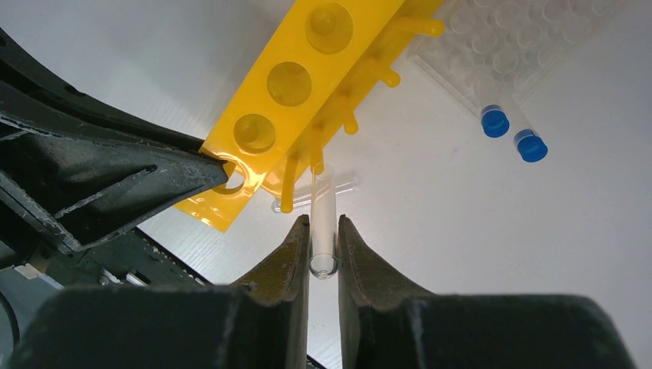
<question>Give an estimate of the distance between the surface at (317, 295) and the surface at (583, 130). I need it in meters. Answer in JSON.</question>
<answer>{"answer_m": 0.269}</answer>
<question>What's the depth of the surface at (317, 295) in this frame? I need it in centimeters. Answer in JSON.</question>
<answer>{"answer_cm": 33.2}</answer>
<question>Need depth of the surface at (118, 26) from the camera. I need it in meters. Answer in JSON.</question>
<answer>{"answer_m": 0.259}</answer>
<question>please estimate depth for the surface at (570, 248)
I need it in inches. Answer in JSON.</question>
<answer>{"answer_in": 11.3}</answer>
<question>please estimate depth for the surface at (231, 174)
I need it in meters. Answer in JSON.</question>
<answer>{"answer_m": 0.187}</answer>
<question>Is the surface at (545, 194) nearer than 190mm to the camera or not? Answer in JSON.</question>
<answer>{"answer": false}</answer>
